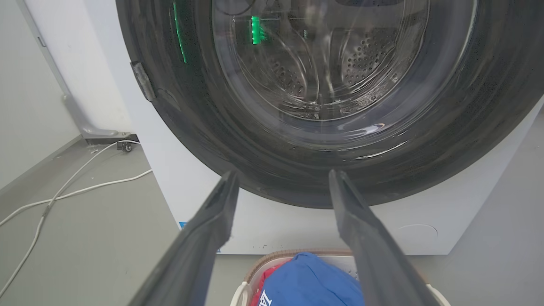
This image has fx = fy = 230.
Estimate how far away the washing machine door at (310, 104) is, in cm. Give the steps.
Real span ~ 46.7 cm
Endpoints: (153, 104), (534, 104)
Span in pixels = 534 - 153 = 381 px
Distance from the camera = focal length * real span / span in pixels = 230 * 46.7 / 381 = 28.2 cm
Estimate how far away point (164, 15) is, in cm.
24.3
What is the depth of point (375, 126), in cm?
35.5
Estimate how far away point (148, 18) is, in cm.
23.9
